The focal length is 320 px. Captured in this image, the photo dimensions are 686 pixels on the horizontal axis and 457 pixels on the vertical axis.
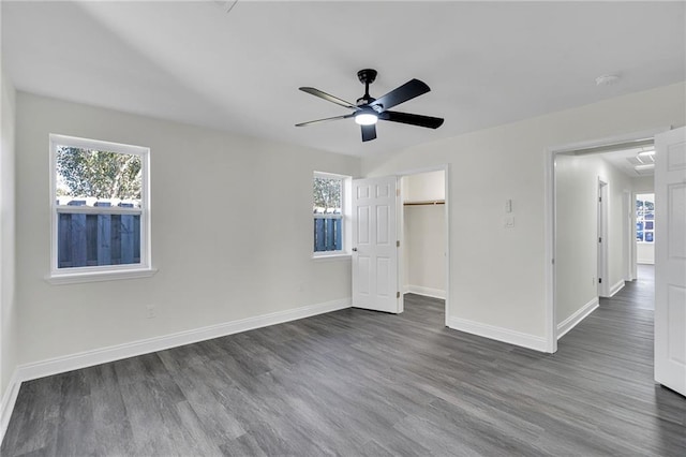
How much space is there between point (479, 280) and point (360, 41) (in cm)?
306

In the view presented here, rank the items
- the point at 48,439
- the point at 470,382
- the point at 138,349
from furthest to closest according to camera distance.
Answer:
1. the point at 138,349
2. the point at 470,382
3. the point at 48,439

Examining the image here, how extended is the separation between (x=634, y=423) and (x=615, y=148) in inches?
141

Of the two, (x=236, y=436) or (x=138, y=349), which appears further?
(x=138, y=349)

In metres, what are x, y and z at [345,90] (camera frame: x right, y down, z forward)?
(0.02, -1.19, 2.72)

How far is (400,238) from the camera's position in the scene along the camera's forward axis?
15.8 feet

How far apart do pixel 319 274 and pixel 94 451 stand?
3.27 meters

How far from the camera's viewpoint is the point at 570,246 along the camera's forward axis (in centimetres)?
415

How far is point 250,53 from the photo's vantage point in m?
2.17

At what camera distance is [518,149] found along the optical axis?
3.55m

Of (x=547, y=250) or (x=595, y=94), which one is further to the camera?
(x=547, y=250)

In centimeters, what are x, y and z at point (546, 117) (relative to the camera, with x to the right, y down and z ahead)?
(214, -117, 333)

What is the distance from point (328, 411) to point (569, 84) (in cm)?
324

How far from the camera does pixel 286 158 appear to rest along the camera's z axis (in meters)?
4.51

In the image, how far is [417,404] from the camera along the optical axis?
2359 millimetres

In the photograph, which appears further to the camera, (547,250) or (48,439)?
(547,250)

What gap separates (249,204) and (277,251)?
0.76 metres

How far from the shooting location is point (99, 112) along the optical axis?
10.2ft

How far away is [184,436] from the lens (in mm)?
2020

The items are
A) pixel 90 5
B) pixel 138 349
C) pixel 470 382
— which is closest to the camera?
pixel 90 5

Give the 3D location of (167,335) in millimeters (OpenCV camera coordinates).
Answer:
(-1944, 1183, 3496)

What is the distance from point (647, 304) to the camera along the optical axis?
5.23 m

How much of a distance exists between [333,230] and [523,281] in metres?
2.87
